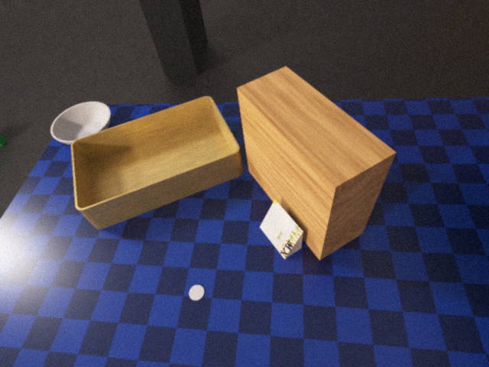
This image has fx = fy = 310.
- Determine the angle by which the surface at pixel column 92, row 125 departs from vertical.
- 89 deg
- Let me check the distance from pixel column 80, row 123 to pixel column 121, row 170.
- 17.3 cm
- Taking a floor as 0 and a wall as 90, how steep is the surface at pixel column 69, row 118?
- 56 deg
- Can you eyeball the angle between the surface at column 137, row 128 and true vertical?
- 0 deg
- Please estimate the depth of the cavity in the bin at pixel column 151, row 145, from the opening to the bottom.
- 5.2 cm
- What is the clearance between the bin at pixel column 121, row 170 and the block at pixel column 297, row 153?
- 1.0 cm
